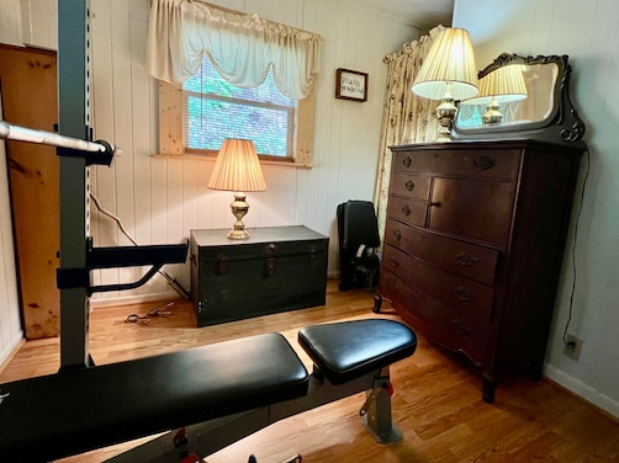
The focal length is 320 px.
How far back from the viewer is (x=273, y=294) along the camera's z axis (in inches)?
92.4

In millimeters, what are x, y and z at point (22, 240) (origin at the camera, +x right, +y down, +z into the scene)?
(-1551, 39, 1874)

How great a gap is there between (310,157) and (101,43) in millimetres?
1603

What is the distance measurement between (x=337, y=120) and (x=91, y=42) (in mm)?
1815

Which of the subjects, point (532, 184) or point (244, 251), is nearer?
point (532, 184)

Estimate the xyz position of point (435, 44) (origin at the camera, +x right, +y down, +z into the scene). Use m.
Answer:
(0.75, -1.11, 1.75)

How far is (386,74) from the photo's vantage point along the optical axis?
9.49ft

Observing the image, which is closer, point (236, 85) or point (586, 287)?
point (586, 287)

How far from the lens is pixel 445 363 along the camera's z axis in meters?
1.81

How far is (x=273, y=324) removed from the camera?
87.6 inches

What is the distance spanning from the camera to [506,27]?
1.82m

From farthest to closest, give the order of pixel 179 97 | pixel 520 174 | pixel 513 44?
pixel 179 97 > pixel 513 44 > pixel 520 174

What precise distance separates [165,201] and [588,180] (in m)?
2.66

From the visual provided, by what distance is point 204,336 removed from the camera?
80.9 inches

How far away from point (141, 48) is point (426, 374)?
274cm

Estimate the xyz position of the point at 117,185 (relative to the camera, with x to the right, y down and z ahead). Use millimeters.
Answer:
(-1322, -335, 2316)

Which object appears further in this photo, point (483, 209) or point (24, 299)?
point (24, 299)

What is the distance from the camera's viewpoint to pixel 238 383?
0.89 m

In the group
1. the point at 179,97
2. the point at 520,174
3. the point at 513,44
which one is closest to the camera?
the point at 520,174

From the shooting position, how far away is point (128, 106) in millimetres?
2236

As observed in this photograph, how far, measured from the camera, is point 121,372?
0.93 m

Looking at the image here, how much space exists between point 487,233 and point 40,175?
237cm

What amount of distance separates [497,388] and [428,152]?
133 cm
